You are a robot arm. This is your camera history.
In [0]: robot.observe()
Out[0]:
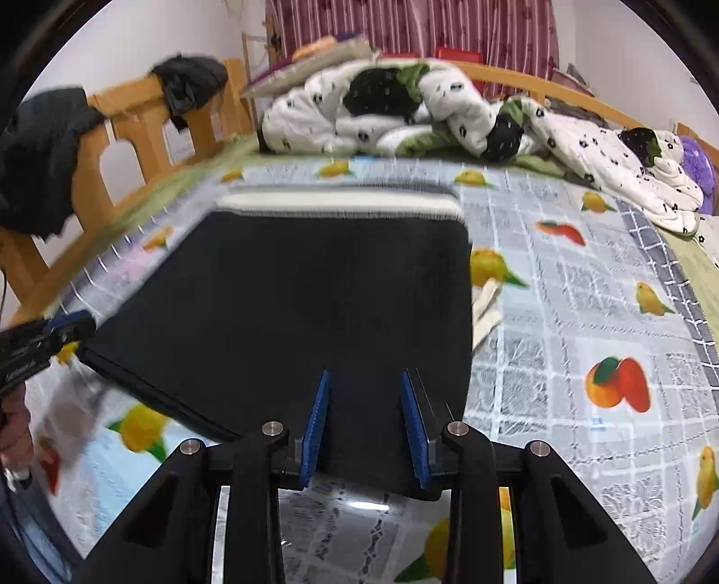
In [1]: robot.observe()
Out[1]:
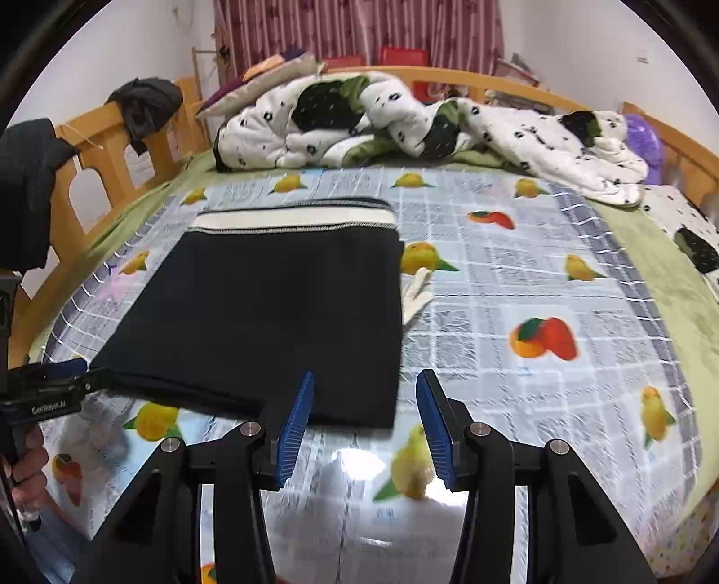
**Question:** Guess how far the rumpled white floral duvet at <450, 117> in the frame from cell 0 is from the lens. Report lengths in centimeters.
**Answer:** Around 44.1 cm.

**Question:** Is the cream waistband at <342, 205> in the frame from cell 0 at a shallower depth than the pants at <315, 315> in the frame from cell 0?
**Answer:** Nope

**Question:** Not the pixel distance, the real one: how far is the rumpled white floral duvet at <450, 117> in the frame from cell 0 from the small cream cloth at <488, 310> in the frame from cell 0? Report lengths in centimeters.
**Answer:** The distance is about 44.7 cm.

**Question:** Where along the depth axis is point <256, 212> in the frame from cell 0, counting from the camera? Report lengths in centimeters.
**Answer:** It's roughly 27.4 cm from the lens.

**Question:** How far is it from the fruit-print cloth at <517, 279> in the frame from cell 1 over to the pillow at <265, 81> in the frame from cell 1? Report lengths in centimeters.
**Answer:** About 74.3 cm apart.

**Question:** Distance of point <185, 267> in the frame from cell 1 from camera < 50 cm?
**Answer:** Yep

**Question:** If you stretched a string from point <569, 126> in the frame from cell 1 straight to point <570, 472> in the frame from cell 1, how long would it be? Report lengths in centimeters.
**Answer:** 113.9 cm or so.

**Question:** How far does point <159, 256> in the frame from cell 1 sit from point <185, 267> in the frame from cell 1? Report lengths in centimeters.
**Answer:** approx 18.2 cm

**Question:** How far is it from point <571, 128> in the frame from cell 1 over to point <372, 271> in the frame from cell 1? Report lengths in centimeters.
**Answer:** I get 103.4 cm.

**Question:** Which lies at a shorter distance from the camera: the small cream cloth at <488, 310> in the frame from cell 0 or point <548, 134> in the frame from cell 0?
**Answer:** The small cream cloth at <488, 310> in the frame from cell 0 is closer.

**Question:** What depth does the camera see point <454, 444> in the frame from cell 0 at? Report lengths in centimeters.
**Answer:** Around 7.1 cm.

